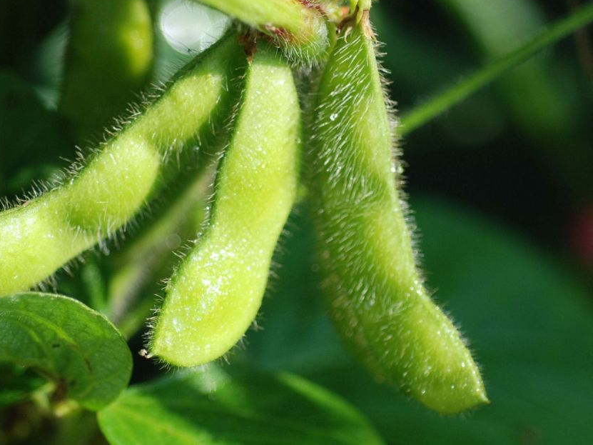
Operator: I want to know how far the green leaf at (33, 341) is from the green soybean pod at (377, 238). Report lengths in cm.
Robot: about 4.5 cm
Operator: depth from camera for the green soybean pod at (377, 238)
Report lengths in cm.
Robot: about 18.1 cm
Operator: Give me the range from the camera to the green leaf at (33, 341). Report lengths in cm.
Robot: about 18.0 cm
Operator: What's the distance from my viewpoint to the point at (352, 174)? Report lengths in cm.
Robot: about 17.8 cm
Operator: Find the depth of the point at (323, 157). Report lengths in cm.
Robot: about 18.0 cm
